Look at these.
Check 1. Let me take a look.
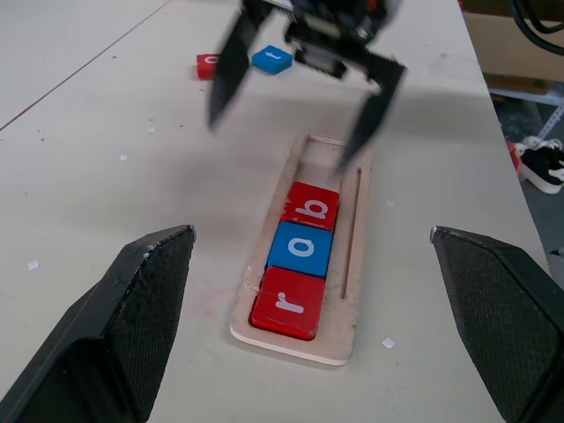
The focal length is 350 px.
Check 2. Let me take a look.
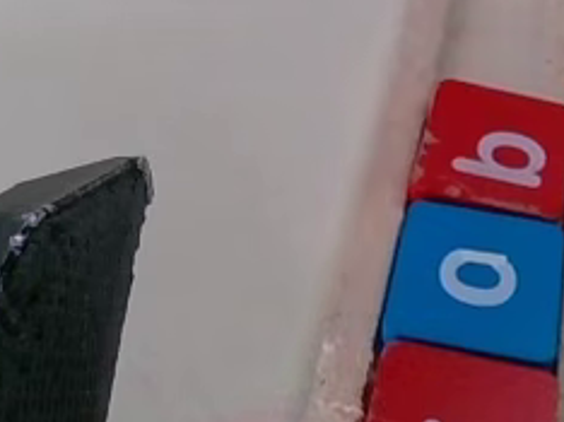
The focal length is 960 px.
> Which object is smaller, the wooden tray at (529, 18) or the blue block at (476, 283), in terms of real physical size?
blue block
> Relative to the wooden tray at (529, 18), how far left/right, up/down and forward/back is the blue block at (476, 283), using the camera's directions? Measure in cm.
left: 1.9, down: 5.6, back: 5.9
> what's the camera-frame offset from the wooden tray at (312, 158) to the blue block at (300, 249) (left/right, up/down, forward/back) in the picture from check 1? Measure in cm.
left: 1.1, down: 5.8, back: 5.8
